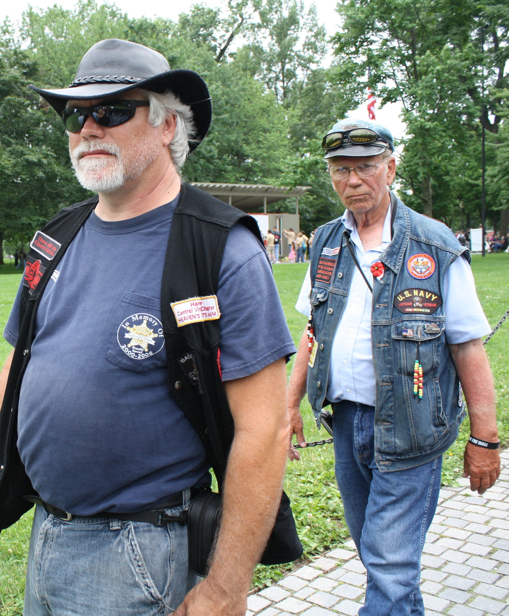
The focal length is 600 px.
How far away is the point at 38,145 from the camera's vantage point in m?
37.4

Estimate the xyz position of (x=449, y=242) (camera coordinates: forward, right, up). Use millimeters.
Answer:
(2627, 859, 290)

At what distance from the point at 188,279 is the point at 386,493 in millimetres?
1427

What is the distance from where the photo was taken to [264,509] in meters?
1.63

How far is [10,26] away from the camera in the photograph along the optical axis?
1483 inches

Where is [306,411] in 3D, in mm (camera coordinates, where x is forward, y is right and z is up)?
(6230, 539, -1083)

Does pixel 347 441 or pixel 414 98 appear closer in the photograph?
pixel 347 441

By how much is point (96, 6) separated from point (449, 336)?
5348 centimetres

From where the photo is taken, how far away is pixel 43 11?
46.1 meters

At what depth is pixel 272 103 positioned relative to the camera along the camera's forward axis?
157 ft

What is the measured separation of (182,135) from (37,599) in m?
1.56

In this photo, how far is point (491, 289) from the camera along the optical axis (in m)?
16.0

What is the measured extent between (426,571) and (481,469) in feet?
4.00

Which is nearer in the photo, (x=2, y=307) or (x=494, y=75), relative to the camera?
(x=2, y=307)

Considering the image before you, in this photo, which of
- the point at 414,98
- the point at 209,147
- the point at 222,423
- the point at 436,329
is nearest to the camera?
the point at 222,423

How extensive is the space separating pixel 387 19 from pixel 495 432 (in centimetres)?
2952

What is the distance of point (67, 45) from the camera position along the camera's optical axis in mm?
39781

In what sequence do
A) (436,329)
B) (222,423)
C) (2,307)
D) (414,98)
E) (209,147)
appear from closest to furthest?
(222,423)
(436,329)
(2,307)
(414,98)
(209,147)

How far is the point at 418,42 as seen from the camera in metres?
29.3

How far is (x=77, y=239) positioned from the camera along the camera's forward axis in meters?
2.01

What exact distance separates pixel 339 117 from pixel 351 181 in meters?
30.3

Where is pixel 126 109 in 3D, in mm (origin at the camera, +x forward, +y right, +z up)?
(1902, -407, 634)

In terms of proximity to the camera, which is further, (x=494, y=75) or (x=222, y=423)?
(x=494, y=75)
